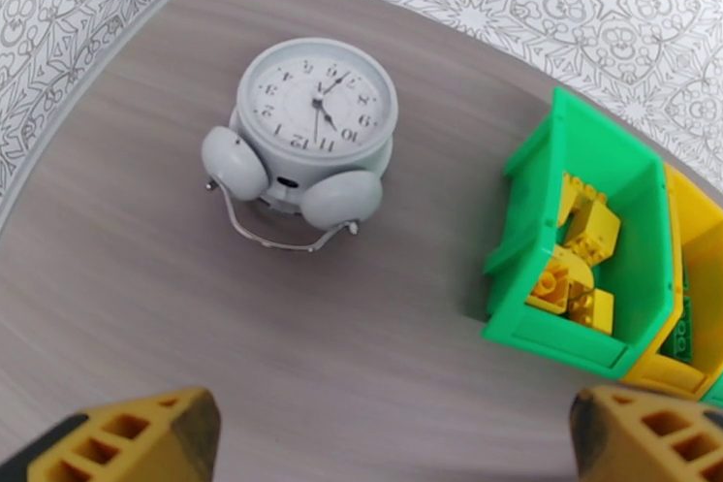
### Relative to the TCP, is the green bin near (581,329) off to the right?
Yes

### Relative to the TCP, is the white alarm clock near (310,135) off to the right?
No

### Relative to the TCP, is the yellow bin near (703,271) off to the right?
Yes

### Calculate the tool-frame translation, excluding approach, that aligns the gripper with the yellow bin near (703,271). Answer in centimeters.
Right 31.0 centimeters and down 9.7 centimeters

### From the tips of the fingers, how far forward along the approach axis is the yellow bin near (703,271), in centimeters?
18.5 centimeters

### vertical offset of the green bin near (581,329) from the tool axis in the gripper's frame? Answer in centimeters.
Down 8.0 centimeters

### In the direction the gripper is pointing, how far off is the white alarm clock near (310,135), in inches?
6.8 inches

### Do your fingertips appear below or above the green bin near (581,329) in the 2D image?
Below

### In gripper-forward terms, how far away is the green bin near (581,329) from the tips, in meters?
0.111 meters

